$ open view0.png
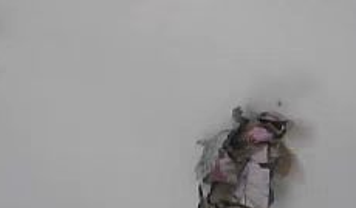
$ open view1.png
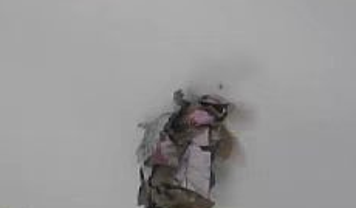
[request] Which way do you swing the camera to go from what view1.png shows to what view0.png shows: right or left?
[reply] Left.
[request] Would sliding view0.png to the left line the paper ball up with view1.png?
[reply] Yes.
